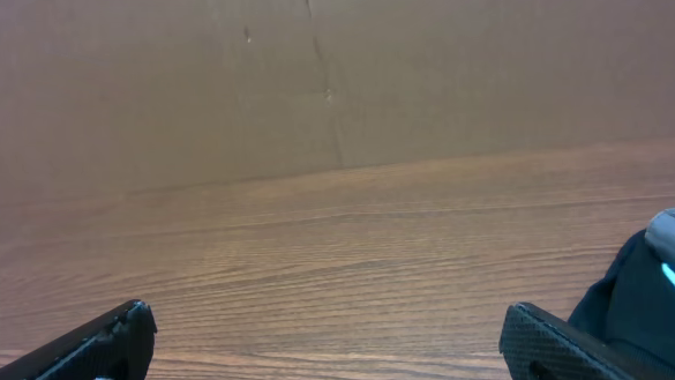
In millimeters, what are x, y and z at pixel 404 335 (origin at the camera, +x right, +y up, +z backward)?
(56, -121, -314)

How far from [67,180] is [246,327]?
61.1 centimetres

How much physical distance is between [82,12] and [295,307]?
1.838 feet

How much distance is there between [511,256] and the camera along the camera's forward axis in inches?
14.82

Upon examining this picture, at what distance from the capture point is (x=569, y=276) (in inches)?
13.38

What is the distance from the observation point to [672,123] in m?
0.538

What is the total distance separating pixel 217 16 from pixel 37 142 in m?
0.456

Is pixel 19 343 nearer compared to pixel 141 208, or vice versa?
pixel 19 343

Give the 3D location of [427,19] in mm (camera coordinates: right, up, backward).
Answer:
(124, 235, -513)

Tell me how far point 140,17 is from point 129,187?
1.067 feet

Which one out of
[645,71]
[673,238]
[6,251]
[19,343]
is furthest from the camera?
[6,251]

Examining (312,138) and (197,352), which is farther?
(312,138)

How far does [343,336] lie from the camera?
325 mm

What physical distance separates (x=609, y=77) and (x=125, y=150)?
31.10 inches

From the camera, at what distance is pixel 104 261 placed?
51.0 centimetres

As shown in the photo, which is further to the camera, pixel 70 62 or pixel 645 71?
pixel 70 62

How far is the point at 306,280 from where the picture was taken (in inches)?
15.74

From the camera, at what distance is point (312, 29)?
0.537 m

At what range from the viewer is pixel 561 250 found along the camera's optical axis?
37.3 centimetres

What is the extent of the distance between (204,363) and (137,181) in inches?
19.78

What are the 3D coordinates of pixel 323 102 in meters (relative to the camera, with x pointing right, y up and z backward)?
(-0.022, 0.139, -0.589)

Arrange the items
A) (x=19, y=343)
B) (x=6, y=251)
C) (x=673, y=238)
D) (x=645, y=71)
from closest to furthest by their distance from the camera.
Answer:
(x=673, y=238), (x=19, y=343), (x=645, y=71), (x=6, y=251)

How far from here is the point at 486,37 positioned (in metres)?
0.516
